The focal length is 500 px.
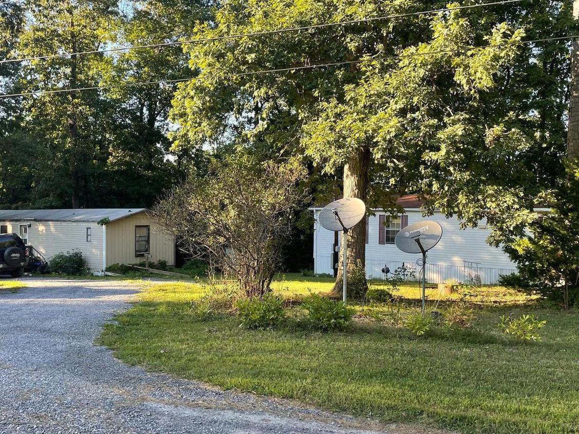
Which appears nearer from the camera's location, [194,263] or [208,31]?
[208,31]

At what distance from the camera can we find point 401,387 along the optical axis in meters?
5.20

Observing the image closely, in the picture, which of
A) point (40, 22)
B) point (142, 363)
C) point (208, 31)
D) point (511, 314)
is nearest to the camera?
point (142, 363)

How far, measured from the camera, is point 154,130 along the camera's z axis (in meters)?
32.3

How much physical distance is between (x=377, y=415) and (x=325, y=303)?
383 cm

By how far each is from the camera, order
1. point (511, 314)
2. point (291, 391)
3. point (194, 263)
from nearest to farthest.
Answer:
point (291, 391) < point (511, 314) < point (194, 263)

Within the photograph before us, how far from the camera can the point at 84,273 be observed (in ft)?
68.6

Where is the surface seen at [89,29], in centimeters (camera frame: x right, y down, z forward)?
(-1267, -1185, 3107)

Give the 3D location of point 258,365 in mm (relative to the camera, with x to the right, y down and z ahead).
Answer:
(-369, 1759, 5915)

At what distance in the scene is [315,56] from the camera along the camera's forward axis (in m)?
13.5

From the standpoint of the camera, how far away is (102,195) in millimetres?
31913

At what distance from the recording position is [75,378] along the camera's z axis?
211 inches

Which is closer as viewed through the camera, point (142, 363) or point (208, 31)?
point (142, 363)

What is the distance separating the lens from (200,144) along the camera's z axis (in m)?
14.4

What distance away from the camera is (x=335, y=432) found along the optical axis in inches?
161

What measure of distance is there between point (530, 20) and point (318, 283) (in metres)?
10.2

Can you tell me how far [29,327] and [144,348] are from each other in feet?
8.76

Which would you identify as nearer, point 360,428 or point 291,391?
point 360,428

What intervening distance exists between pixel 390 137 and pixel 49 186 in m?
25.1

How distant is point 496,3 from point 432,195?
15.4 feet

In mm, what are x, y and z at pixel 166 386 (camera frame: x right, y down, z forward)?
(-1287, 1776, 5195)

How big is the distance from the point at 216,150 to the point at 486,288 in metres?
9.94

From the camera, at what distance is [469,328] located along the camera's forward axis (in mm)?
8265
